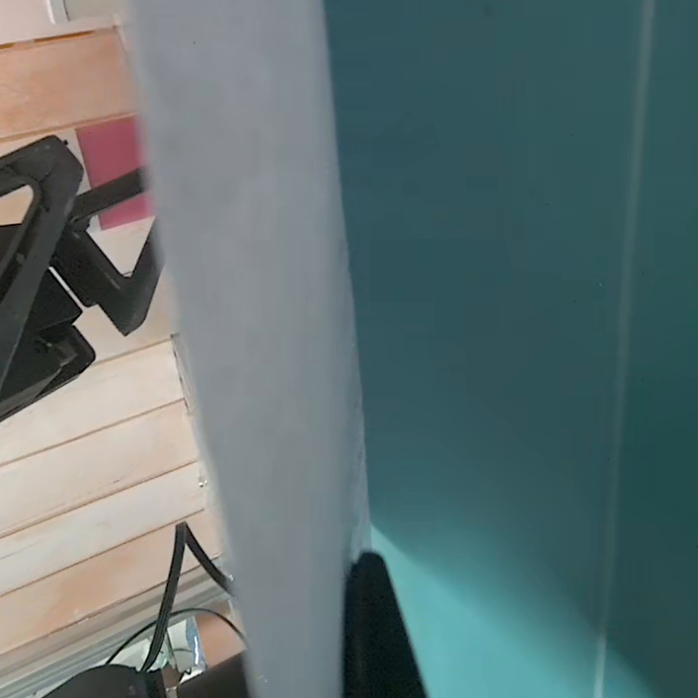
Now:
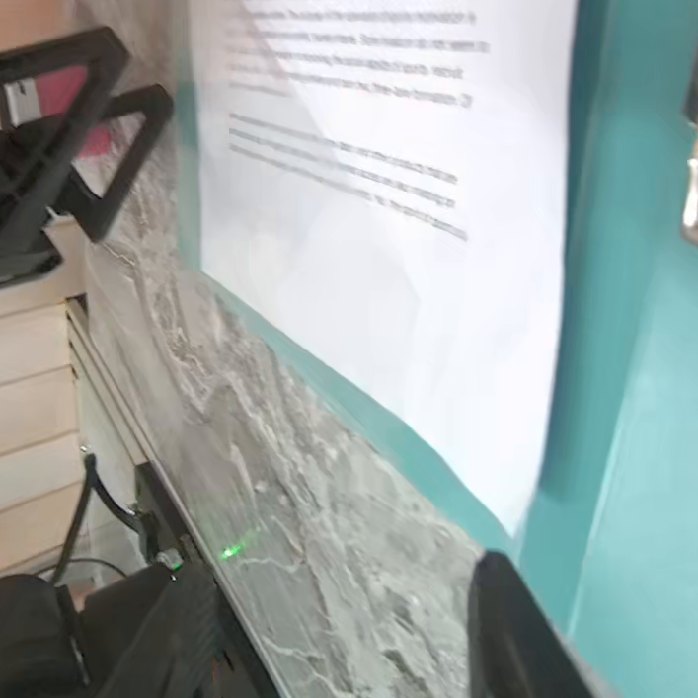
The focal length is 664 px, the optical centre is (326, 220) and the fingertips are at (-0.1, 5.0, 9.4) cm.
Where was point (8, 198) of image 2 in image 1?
out of view
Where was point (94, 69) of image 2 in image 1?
[41, 190]
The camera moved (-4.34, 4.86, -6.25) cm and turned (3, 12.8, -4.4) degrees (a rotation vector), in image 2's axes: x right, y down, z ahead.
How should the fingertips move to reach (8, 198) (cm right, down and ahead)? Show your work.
Same point in image 1: out of view, so can't triangulate
Depth: about 22.2 cm
Right of the camera = (x - centre x) * depth / focal length = (8 - 326) * 22.2 / 664 = -10.6 cm
Down from the camera = (y - centre y) * depth / focal length = (198 - 220) * 22.2 / 664 = -0.7 cm
From the fingertips = (right, down, depth) - fingertips = (-10.6, -0.7, 22.2) - (-0.1, 5.0, 9.4) = (-10.5, -5.7, 12.8) cm
Between the fingers? no
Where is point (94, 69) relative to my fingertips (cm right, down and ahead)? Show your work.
Same point in image 1: (41, 190)
Lens distortion: small
With the camera's turn undone = (41, 190) rotated by (-3, -12.8, 4.4) degrees = (-154, 192)
Shift in x = -154 - 94 = -248 px
Pixels from centre = -154 - 326 = -480 px
Depth = (focal length * move right - pixels from centre * move ahead) / shift = (664 * (-4.34) - (-480) * (-6.25)) / (-248) = (-2881.76 - 3000) / (-248) = -5881.76 / (-248) = 23.7 cm
Right of the camera: about -8.3 cm
Down from the camera: about -5.0 cm
From the fingertips = (right, down, depth) - fingertips = (-8.3, -5.0, 23.7) - (-0.1, 5.0, 9.4) = (-8.2, -10.0, 14.3) cm
Between the fingers? no
